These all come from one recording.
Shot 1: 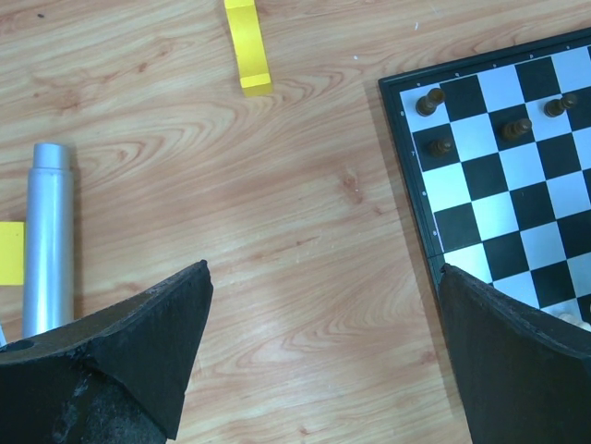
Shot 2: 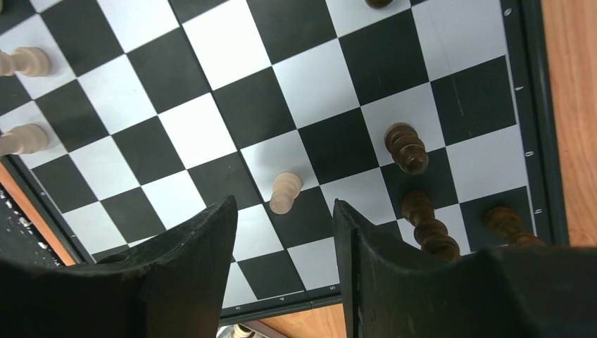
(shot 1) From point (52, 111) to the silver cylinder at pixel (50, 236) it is 11cm.
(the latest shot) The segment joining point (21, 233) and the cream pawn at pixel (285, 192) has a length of 24cm.
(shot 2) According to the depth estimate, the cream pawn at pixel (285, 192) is 16cm from the camera.
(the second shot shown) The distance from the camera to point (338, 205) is 13cm.
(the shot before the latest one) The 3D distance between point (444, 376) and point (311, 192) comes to 21cm.
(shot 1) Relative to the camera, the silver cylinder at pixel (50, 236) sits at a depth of 33cm.
